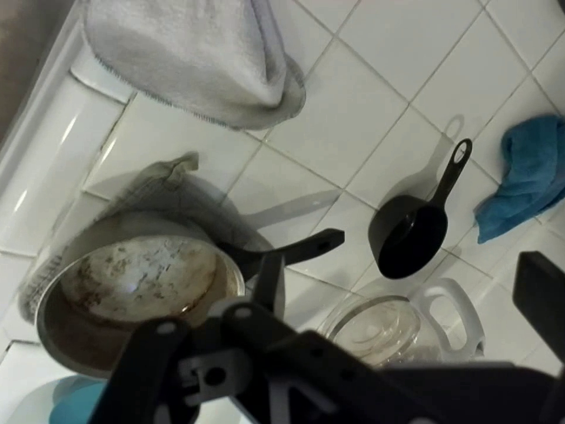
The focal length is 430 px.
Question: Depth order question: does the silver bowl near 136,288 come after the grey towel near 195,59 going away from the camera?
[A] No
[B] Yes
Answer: B

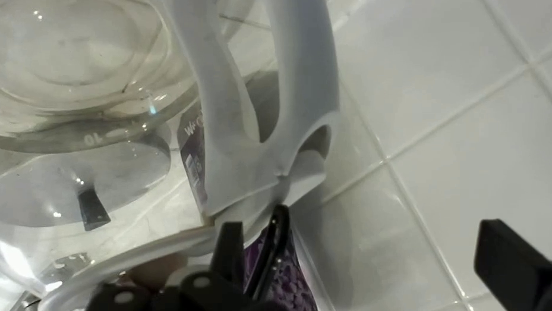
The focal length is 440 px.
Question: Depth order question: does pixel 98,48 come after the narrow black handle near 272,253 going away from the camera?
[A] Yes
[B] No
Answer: A

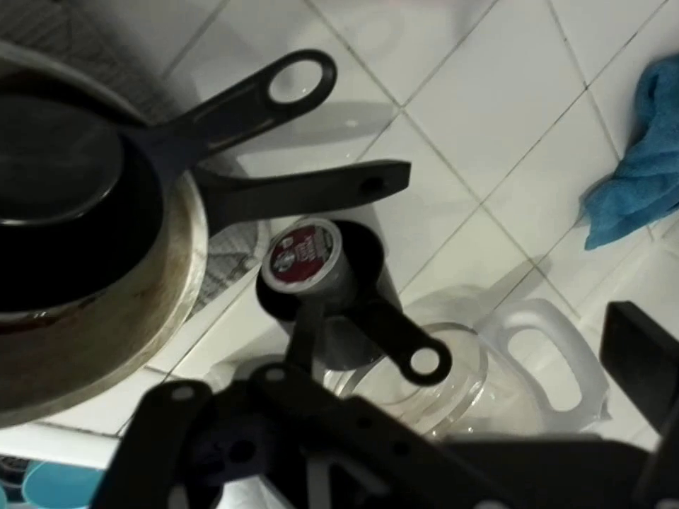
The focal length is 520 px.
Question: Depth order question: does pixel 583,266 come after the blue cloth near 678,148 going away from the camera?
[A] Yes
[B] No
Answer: A

